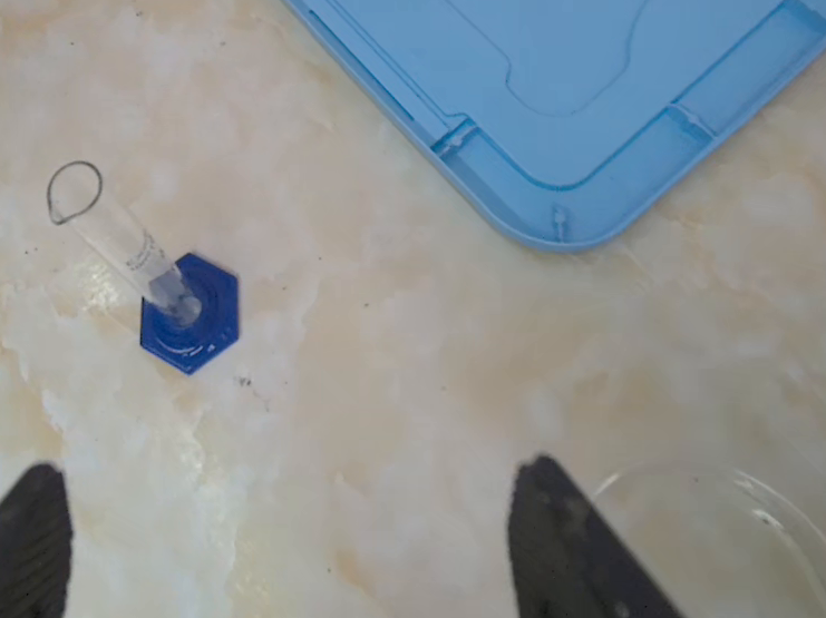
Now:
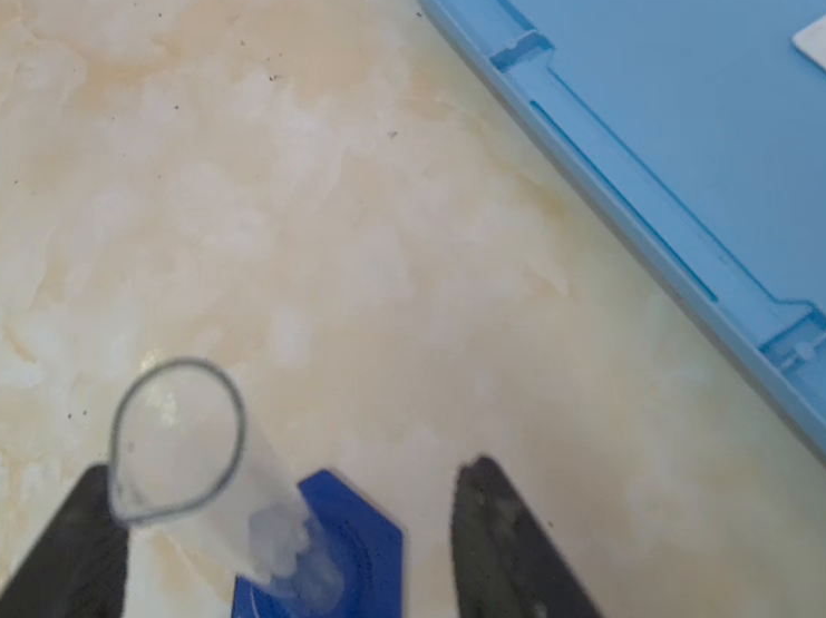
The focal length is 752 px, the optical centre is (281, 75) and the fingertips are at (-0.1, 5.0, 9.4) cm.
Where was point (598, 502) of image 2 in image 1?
[345, 243]
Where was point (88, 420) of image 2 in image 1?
[39, 253]
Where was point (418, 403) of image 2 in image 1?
[244, 207]
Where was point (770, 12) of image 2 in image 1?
out of view
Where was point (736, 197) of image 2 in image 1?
[430, 57]
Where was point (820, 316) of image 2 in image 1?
[471, 121]
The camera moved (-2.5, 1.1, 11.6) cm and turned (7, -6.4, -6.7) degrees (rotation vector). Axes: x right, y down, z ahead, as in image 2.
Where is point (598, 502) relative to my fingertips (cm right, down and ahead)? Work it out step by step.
In image 1: (345, 243)
Lens distortion: small
With the camera's turn undone = (345, 243) rotated by (-7, 6.4, 6.7) degrees = (408, 358)
Parallax in x = 408 − 598 = -190 px
Pixels from centre = 408 − 281 = 127 px
Depth = (focal length × move right − pixels from centre × move ahead) / parallax = (752 × (-2.5) − 127 × 11.6) / (-190) = (-1880 − 1473.2) / (-190) = -3353.2 / (-190) = 17.6 cm
Right of the camera ≈ 7.4 cm
Down from the camera ≈ 9.4 cm
From the fingertips = (right, down, depth) − fingertips = (7.4, 9.4, 17.6) − (-0.1, 5.0, 9.4) = (7.5, 4.4, 8.2) cm
Would closing now pinch that exact spot? no
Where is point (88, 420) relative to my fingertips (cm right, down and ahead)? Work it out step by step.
In image 1: (39, 253)
Lens distortion: small
With the camera's turn undone = (39, 253) rotated by (-7, 6.4, 6.7) degrees = (98, 321)
Parallax in y = 321 − 420 = -99 px
Pixels from centre = 321 − 75 = 246 px
Depth = (focal length × move down − pixels from centre × move ahead) / parallax = (752 × 1.1 − 246 × 11.6) / (-99) = (827.2 − 2853.6) / (-99) = -2026.4 / (-99) = 20.5 cm
Right of the camera ≈ -5.2 cm
Down from the camera ≈ 8.8 cm
From the fingertips = (right, down, depth) − fingertips = (-5.2, 8.8, 20.5) − (-0.1, 5.0, 9.4) = (-5.1, 3.8, 11.1) cm
Would closing now pinch that exact spot? no
